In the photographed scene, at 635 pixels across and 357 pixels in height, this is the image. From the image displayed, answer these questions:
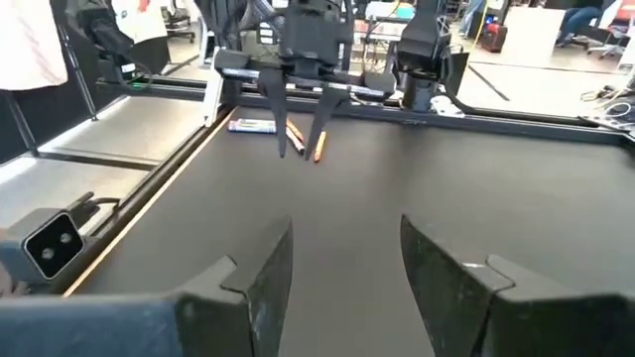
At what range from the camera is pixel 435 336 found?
0.082m

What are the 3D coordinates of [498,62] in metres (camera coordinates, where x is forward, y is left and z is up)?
(4.063, -2.312, 1.447)

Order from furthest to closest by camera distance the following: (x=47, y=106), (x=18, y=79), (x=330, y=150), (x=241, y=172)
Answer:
(x=47, y=106), (x=18, y=79), (x=330, y=150), (x=241, y=172)

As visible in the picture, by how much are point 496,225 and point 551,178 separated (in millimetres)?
172

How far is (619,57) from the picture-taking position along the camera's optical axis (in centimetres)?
393.0

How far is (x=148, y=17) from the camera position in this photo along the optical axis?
9.017ft

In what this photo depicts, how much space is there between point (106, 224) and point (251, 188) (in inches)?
6.31

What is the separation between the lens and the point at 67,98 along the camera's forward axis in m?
2.156

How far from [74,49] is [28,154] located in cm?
75.0

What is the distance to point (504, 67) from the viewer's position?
3.885 meters

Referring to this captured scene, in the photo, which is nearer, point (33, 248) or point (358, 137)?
point (33, 248)

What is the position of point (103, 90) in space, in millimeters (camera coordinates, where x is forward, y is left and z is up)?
(657, 434, 177)

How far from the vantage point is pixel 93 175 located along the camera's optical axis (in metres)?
1.816

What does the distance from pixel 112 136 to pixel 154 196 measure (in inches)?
85.30

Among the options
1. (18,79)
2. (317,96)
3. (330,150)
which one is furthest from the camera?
(18,79)

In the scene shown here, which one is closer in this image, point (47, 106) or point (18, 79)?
point (18, 79)

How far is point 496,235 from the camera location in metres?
0.357

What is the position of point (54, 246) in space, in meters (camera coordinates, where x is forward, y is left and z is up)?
(0.263, 0.215, -0.057)

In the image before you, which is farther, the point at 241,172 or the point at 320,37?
the point at 241,172

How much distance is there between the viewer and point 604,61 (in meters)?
3.930

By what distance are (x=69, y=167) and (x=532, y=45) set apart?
540.8 centimetres

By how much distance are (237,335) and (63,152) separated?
2.483m

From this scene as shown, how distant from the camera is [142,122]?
93.69 inches
